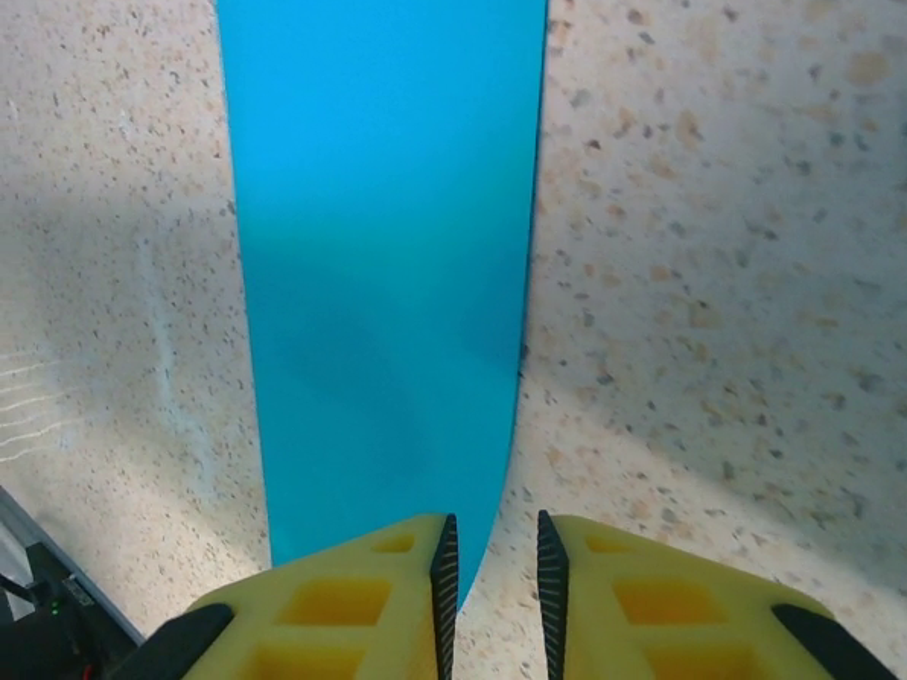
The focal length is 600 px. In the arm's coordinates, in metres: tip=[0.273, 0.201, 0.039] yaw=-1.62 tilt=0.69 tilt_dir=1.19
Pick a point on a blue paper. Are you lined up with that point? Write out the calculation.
Blue paper: pixel (384, 75)
Where the gripper would land, going straight down: (598, 463)
Error right in the picture ≈ -0.053 m
Error up in the picture ≈ 0.076 m
Picture right, in the arm's axes = (cos(yaw), sin(yaw)) = (cos(-1.62), sin(-1.62)) = (-0.049, -0.999)
Picture up, in the arm's axes = (-sin(yaw), cos(yaw)) = (0.999, -0.049)
Move = error right × picture right + error up × picture up = -0.053 × (-0.049, -0.999) + 0.076 × (0.999, -0.049) = (0.079, 0.049) m
Target = tip + move = (0.273, 0.201) + (0.079, 0.049) = (0.352, 0.250) m
Length of the move = √(0.079² + 0.049²) = 0.093 m
Lined up (within 0.02 m)? 0.093 ≥ 0.02, so no
